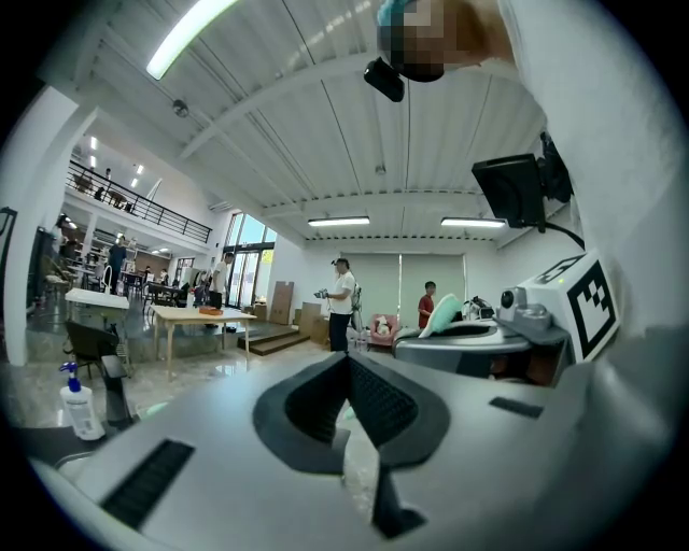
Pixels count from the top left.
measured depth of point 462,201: 186 cm.
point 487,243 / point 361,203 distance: 320 cm.
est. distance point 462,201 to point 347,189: 165 cm.
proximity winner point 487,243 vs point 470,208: Point 470,208.
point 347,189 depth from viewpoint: 218 cm.
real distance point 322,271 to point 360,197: 206 cm.
